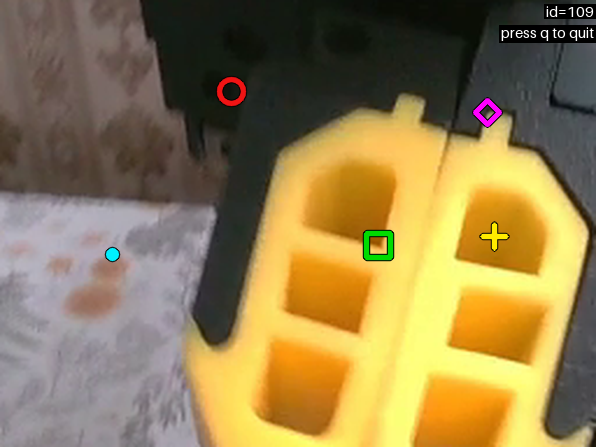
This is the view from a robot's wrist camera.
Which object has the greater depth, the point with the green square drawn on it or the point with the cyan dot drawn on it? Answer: That's the point with the cyan dot drawn on it.
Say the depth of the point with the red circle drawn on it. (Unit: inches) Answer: 6.0 inches.
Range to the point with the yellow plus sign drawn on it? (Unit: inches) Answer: That's 4.6 inches.
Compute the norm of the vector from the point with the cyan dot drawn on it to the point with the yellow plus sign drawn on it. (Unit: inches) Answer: The distance is about 24.5 inches.
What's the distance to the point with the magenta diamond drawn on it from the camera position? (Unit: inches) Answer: Depth: 4.6 inches.
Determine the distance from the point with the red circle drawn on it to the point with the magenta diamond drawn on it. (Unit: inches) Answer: They're about 2.0 inches apart.
